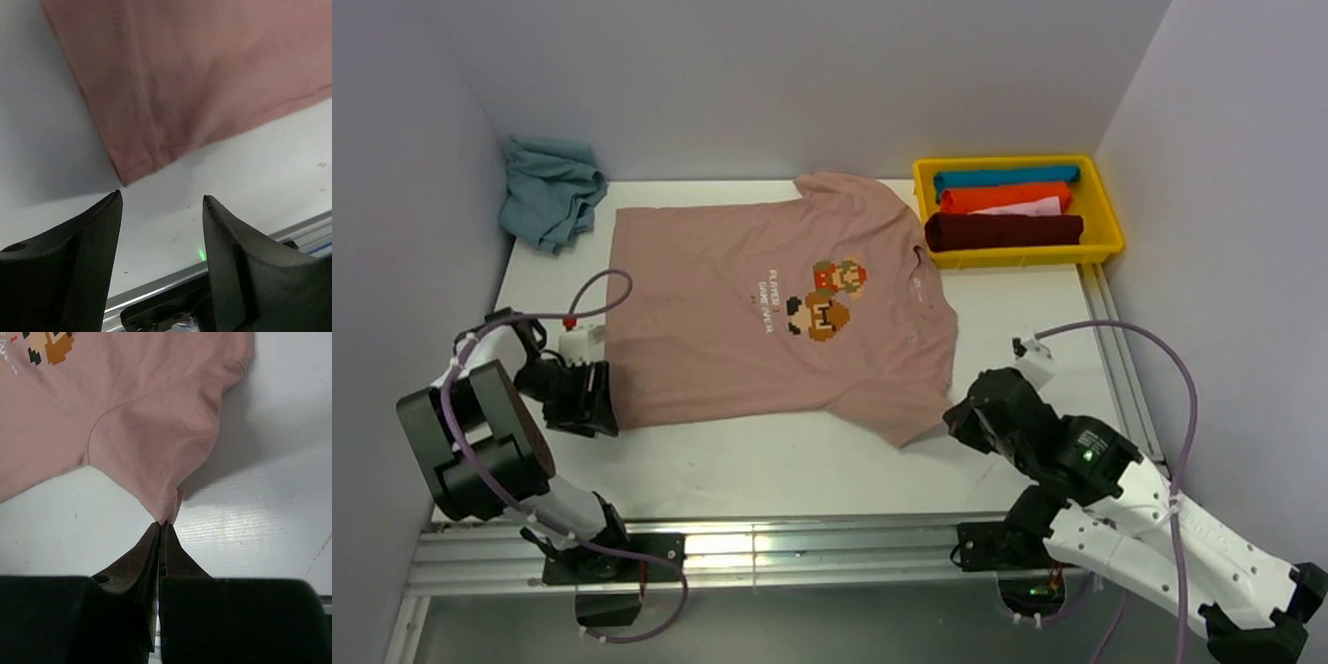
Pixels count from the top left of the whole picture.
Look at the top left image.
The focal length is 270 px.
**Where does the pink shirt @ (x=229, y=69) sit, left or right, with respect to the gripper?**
right

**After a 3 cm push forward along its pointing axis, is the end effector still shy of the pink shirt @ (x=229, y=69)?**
yep

